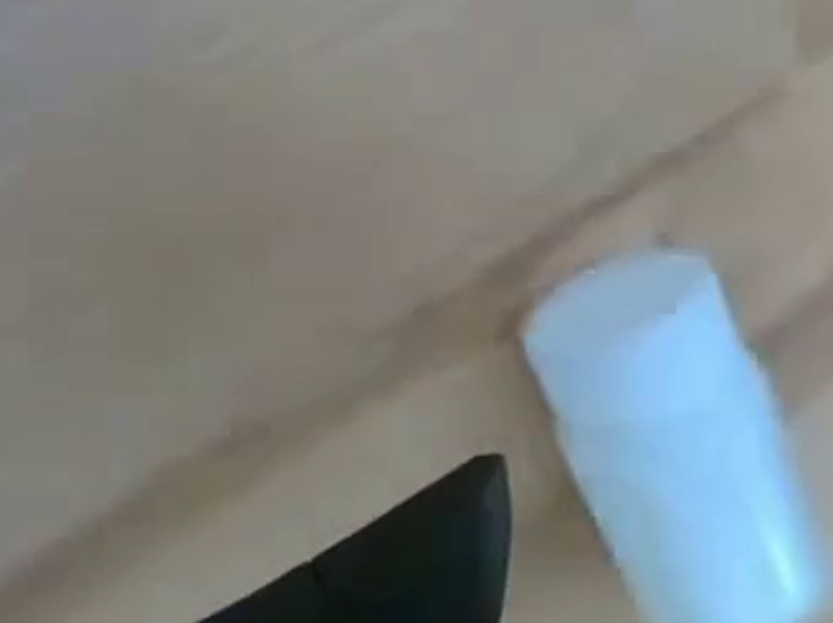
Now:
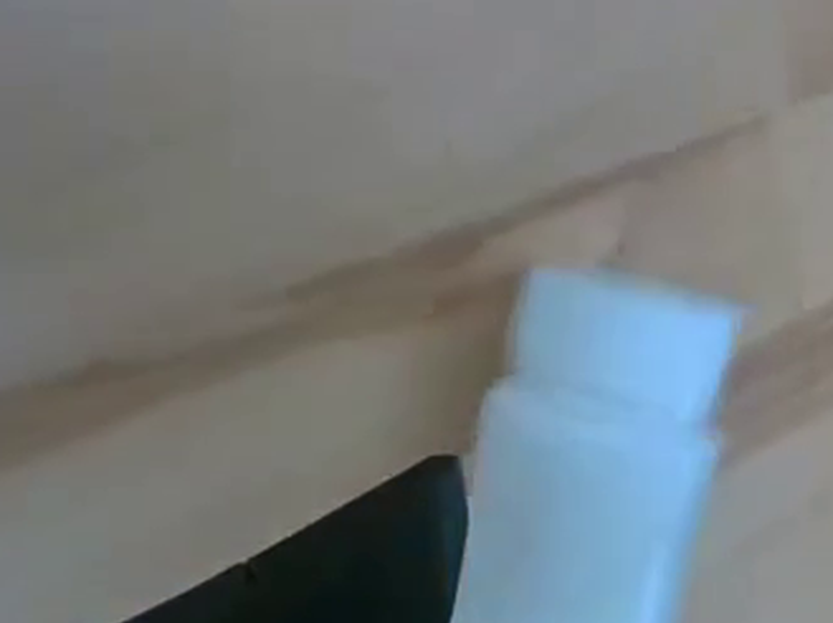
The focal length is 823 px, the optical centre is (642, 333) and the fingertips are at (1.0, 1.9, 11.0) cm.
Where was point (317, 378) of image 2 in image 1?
[419, 404]
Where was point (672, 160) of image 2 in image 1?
[700, 145]
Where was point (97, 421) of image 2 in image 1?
[255, 473]
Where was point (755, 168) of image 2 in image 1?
[776, 134]
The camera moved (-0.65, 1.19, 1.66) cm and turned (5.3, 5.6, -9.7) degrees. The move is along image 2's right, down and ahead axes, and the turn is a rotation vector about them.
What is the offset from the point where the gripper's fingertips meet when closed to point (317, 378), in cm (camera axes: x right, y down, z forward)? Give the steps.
Same point in image 1: (419, 404)
Lens distortion: small
Without the rotation = (419, 404) rotated by (-5.3, -5.6, 9.7) degrees = (312, 437)
Shift in y = 437 - 378 = 59 px
Pixels from centre = 437 - 333 = 104 px
Depth = (focal length * move down - pixels from centre * move ahead) / shift = (823 * 1.19 - 104 * 1.66) / 59 = (979.37 - 172.64) / 59 = 806.73 / 59 = 13.7 cm
Right of the camera = (x - centre x) * depth / focal length = (317 - 642) * 13.7 / 823 = -5.4 cm
Down from the camera = (y - centre y) * depth / focal length = (378 - 333) * 13.7 / 823 = 0.7 cm
From the fingertips = (right, down, depth) - fingertips = (-5.4, 0.7, 13.7) - (1.0, 1.9, 11.0) = (-6.4, -1.2, 2.7) cm
Between the fingers? no
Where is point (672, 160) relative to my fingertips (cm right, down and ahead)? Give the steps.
Same point in image 1: (700, 145)
Lens distortion: small
Without the rotation = (700, 145) rotated by (-5.3, -5.6, 9.7) degrees = (643, 229)
Shift in y = 229 - 160 = 69 px
Pixels from centre = 229 - 333 = -104 px
Depth = (focal length * move down - pixels from centre * move ahead) / shift = (823 * 1.19 - (-104) * 1.66) / 69 = (979.37 - (-172.64)) / 69 = 1152.01 / 69 = 16.7 cm
Right of the camera = (x - centre x) * depth / focal length = (672 - 642) * 16.7 / 823 = 0.6 cm
Down from the camera = (y - centre y) * depth / focal length = (160 - 333) * 16.7 / 823 = -3.5 cm
From the fingertips = (right, down, depth) - fingertips = (0.6, -3.5, 16.7) - (1.0, 1.9, 11.0) = (-0.4, -5.4, 5.7) cm
Between the fingers? no
